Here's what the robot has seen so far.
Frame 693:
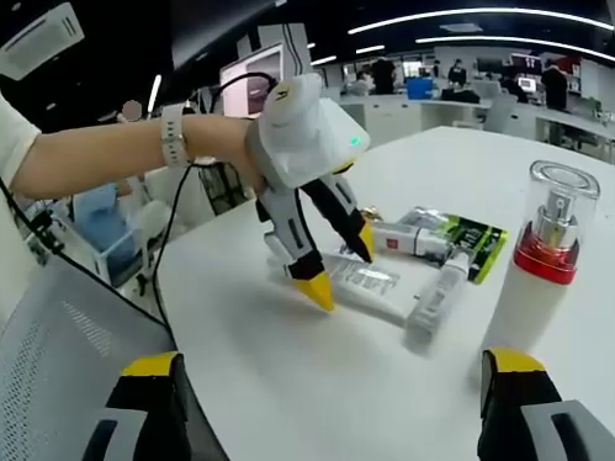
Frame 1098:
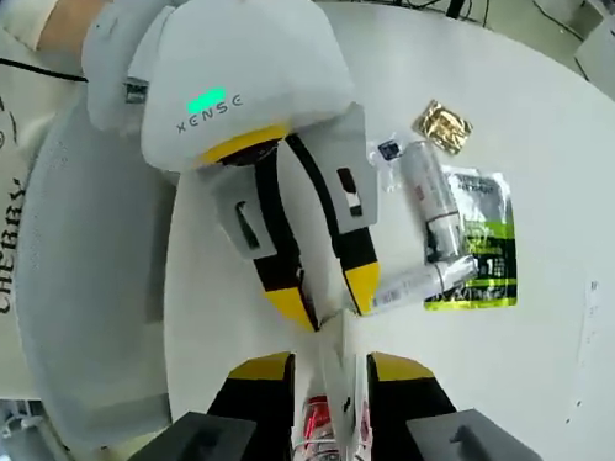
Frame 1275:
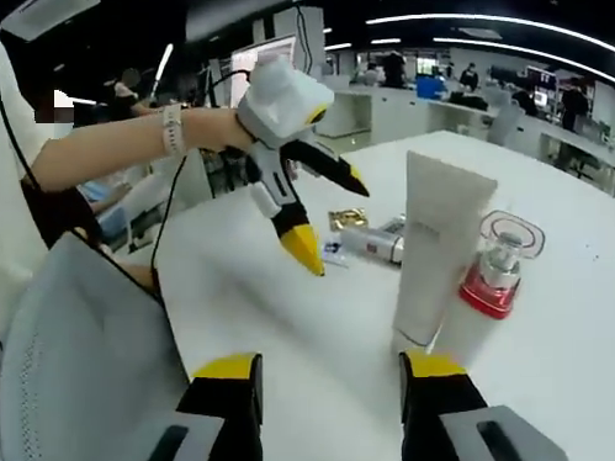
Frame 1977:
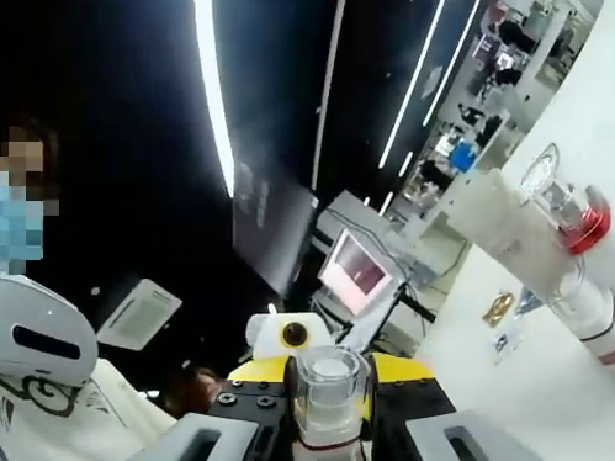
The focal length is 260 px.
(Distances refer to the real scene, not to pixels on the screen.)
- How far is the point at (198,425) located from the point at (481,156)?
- The distance is about 275.4 centimetres.
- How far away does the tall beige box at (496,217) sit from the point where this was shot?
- Estimated at 13.1 centimetres.
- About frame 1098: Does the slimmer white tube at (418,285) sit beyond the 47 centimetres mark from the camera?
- nope
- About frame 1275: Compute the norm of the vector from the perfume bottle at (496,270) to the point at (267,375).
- Just about 22.1 centimetres.
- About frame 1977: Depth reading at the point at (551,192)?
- Approximately 8.8 centimetres.
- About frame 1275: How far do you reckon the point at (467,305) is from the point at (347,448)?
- approx 15.1 centimetres
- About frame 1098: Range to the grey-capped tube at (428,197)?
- Maybe 24.4 centimetres.
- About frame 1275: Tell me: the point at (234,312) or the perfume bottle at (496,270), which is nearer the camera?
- The nearer one is the perfume bottle at (496,270).
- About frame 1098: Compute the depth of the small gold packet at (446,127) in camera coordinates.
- Maybe 26.4 centimetres.
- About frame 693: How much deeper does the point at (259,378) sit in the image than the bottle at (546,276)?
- My estimate is 12.4 centimetres.
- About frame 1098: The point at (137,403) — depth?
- Around 24.8 centimetres.
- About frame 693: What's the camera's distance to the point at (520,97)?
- Its depth is about 251.3 centimetres.
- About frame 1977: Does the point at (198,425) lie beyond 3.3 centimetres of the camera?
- yep
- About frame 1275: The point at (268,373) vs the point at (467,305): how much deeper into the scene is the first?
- Close to 10.0 centimetres.
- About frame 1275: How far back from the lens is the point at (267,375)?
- It's 22.8 centimetres away.
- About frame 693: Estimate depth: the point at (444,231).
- The depth is 32.5 centimetres.
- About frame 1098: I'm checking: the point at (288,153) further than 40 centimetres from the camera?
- nope
